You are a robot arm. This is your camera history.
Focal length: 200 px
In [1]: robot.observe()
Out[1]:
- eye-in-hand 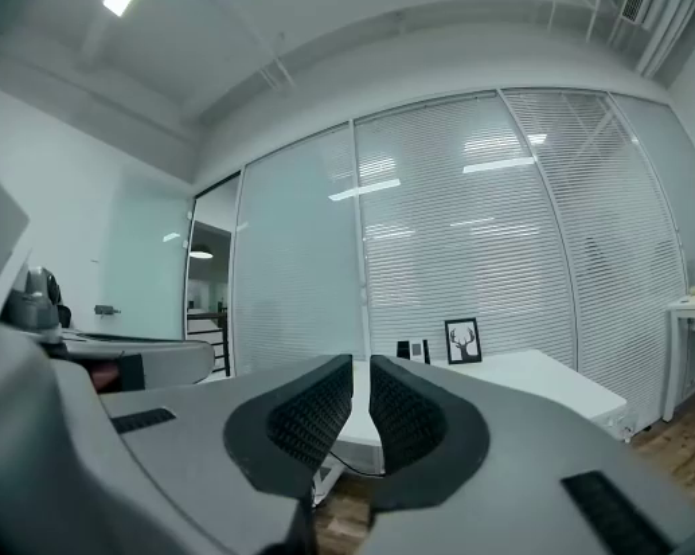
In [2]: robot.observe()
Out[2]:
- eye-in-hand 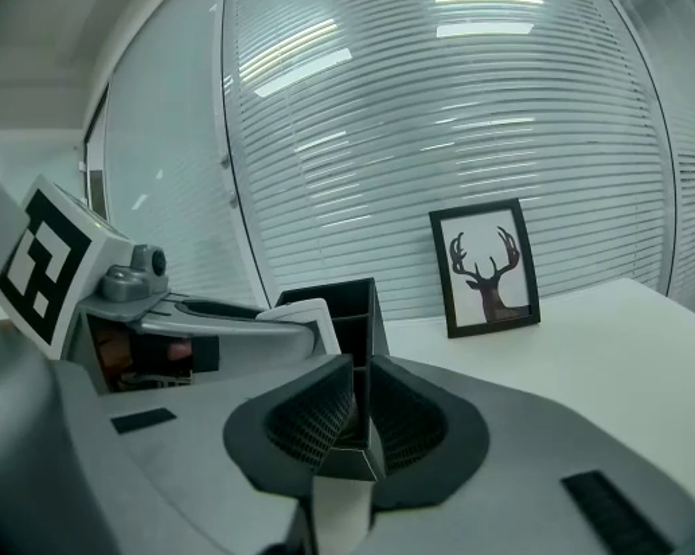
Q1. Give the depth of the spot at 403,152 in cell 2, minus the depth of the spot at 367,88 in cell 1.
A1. -937 millimetres

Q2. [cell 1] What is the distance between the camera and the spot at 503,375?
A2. 614 millimetres

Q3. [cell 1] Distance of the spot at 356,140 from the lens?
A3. 1243 millimetres

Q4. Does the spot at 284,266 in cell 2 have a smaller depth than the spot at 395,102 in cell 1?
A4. Yep

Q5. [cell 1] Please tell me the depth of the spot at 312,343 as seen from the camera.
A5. 1213 millimetres

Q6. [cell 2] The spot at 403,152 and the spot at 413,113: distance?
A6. 76 millimetres

